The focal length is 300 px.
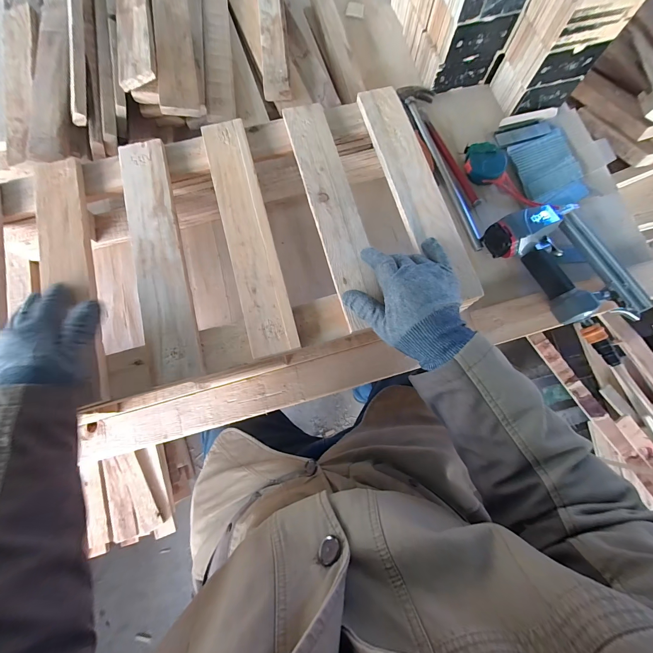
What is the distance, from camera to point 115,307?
0.520m

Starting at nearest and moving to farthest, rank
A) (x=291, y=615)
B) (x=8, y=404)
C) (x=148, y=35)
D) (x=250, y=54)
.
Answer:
(x=291, y=615)
(x=8, y=404)
(x=148, y=35)
(x=250, y=54)

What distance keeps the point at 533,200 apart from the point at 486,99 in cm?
24.7

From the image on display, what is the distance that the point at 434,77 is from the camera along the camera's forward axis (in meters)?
0.590

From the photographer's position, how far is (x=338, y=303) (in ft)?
1.296

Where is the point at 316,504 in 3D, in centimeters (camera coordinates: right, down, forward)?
(-0.9, 16.7, 28.4)

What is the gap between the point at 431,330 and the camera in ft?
1.059

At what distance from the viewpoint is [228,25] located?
23.25 inches

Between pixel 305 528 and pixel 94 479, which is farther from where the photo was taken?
pixel 94 479

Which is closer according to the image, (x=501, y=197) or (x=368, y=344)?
(x=368, y=344)

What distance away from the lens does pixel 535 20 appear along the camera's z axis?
49.8cm

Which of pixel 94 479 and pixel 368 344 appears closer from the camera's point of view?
pixel 368 344

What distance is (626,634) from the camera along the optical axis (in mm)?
152

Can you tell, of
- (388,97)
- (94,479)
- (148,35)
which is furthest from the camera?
(94,479)

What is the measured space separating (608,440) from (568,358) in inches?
10.26

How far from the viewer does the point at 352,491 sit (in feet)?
0.933

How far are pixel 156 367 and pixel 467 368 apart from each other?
1.152 feet

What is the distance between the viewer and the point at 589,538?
0.251 meters

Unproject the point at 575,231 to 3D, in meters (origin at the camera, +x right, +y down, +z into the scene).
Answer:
(0.416, -0.159, 0.507)

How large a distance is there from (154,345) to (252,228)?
193 mm

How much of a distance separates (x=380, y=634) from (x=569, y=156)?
0.756m

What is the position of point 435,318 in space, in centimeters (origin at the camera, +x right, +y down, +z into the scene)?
(11.7, -0.9, 32.6)

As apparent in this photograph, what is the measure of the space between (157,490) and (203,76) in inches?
38.48
